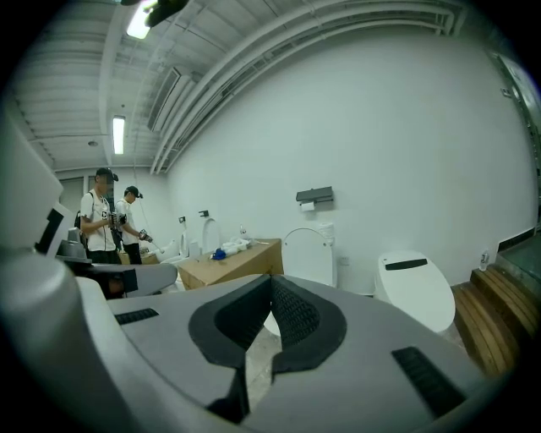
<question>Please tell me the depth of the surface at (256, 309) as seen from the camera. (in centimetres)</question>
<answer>8.4 cm.</answer>
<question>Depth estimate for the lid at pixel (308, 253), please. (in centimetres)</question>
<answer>81.1 cm.</answer>
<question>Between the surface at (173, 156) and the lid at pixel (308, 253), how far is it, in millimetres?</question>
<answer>3612 mm.</answer>
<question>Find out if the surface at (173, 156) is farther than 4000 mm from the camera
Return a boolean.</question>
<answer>False</answer>
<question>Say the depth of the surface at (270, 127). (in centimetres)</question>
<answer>114.6 cm.</answer>
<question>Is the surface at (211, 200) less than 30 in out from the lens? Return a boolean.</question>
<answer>False</answer>
